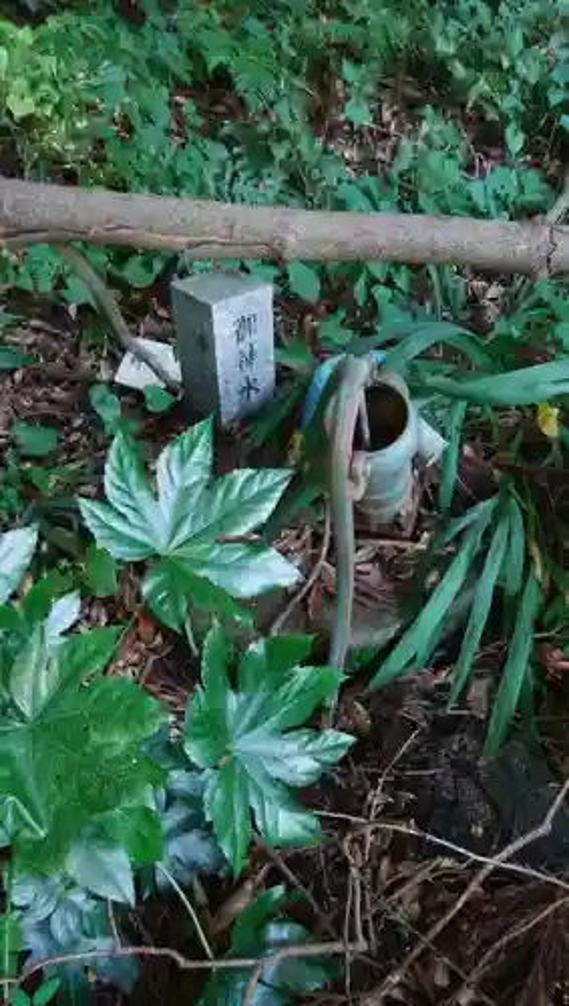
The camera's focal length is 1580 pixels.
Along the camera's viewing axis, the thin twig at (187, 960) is 84.1 in out.
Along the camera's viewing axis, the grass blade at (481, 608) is 117.7 in out.
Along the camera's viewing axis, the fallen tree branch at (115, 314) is 135.6 in out.
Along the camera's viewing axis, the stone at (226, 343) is 121.3 in out.
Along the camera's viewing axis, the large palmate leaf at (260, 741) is 90.1 in out.
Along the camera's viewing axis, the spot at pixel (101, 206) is 133.4 in out.
